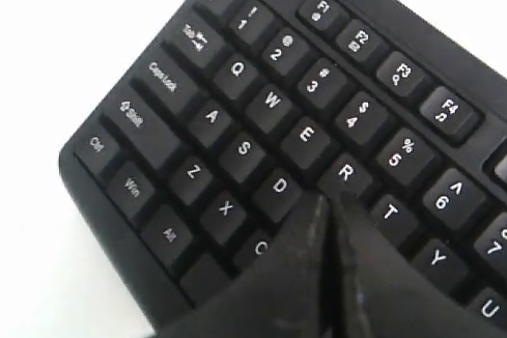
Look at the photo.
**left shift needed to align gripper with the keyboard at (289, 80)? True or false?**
True

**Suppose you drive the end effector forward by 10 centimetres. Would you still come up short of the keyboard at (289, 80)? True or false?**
False

